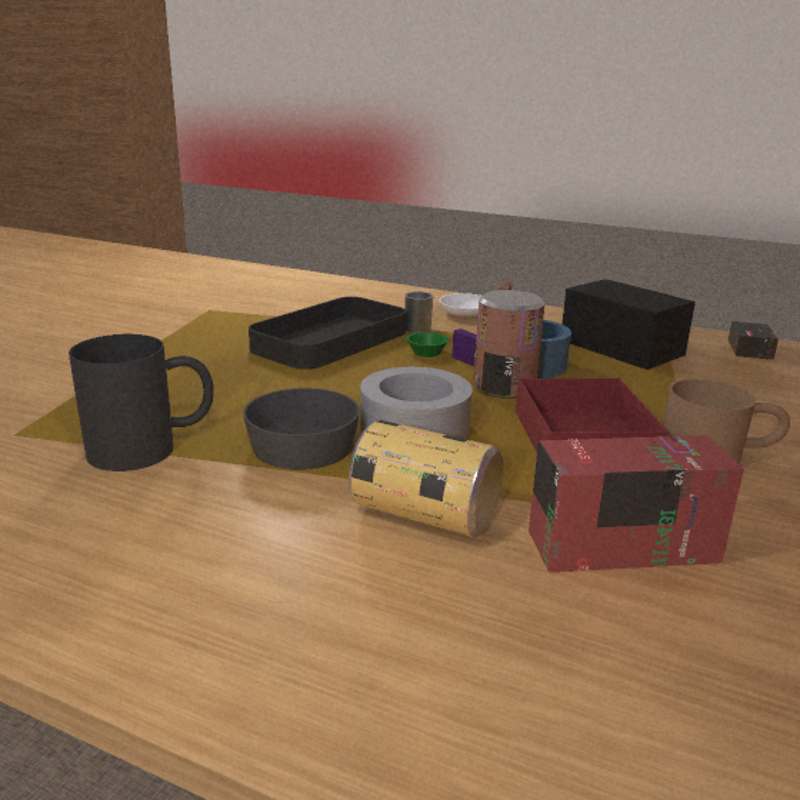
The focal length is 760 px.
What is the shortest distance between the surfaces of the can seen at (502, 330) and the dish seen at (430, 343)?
81 millimetres.

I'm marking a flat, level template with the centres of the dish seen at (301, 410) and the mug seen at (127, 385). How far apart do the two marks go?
165 millimetres.

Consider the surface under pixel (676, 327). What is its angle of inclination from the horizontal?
90°.

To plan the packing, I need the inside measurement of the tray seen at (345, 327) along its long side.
208 millimetres.

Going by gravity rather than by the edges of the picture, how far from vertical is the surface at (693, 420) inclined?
1°.

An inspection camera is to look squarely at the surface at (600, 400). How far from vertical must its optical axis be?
90°.

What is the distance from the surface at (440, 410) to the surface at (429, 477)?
151 millimetres.

